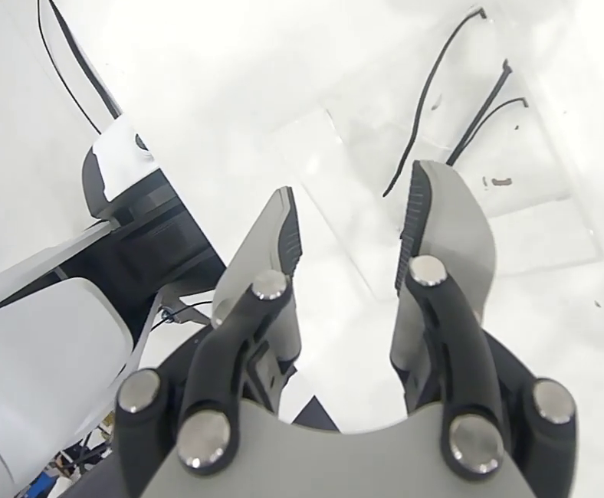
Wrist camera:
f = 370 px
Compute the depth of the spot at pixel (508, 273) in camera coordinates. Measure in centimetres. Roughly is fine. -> Maybe 18 centimetres.
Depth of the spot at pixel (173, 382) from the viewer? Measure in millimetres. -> 81 millimetres, roughly.
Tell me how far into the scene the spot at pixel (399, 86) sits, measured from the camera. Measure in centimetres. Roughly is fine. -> Roughly 15 centimetres.
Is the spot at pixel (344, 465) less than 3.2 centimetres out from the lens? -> no
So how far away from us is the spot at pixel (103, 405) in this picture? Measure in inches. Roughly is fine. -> That's 22 inches.
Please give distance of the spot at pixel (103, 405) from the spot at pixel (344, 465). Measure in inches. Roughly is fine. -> 24 inches or so.
